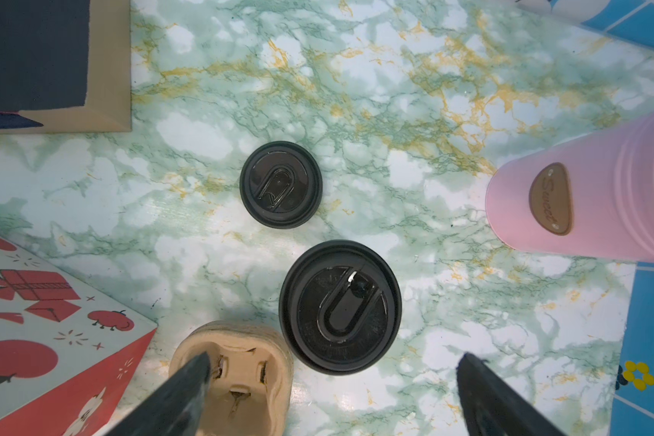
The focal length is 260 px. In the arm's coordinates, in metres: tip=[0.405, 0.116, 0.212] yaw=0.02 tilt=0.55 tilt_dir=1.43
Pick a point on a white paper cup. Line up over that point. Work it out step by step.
White paper cup: pixel (339, 306)
Spot straight below the gripper: (316, 315)
Gap right in the picture ≈ 0.015 m
Gap up in the picture ≈ 0.006 m
Picture right, in the arm's axes = (cos(yaw), sin(yaw)) = (cos(0.02), sin(0.02)) = (1.000, 0.020)
Picture up, in the arm's axes = (-sin(yaw), cos(yaw)) = (-0.020, 1.000)
Move = gap right × picture right + gap up × picture up = 0.015 × (1.000, 0.020) + 0.006 × (-0.020, 1.000) = (0.015, 0.006) m
Target = tip + move = (0.405, 0.116) + (0.015, 0.006) = (0.420, 0.122) m
Distance to move = √(0.015² + 0.006²) = 0.016 m
Lined up before moving (within 0.02 m)? 0.016 < 0.02, so yes
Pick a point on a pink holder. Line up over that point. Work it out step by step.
Pink holder: pixel (579, 199)
Spot straight below the gripper: (316, 315)
Gap right in the picture ≈ 0.207 m
Gap up in the picture ≈ 0.077 m
Picture right, in the arm's axes = (cos(yaw), sin(yaw)) = (cos(0.02), sin(0.02)) = (1.000, 0.020)
Picture up, in the arm's axes = (-sin(yaw), cos(yaw)) = (-0.020, 1.000)
Move = gap right × picture right + gap up × picture up = 0.207 × (1.000, 0.020) + 0.077 × (-0.020, 1.000) = (0.205, 0.081) m
Target = tip + move = (0.405, 0.116) + (0.205, 0.081) = (0.610, 0.197) m
Distance to move = √(0.205² + 0.081²) = 0.220 m
Lined up before moving (within 0.02 m)? 0.220 ≥ 0.02, so no
